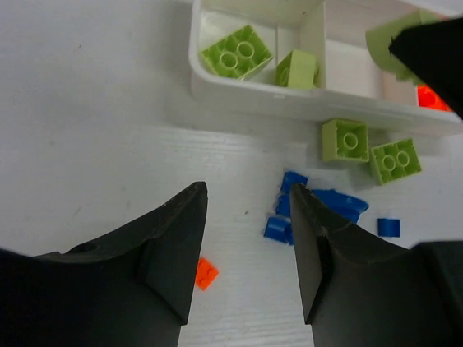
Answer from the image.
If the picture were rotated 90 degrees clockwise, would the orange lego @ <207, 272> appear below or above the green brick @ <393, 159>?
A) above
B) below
A

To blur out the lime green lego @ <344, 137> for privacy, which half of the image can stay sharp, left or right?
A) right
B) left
B

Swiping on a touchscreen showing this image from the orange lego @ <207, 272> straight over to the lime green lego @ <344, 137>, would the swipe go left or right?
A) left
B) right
B

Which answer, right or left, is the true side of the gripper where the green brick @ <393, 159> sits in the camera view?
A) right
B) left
A

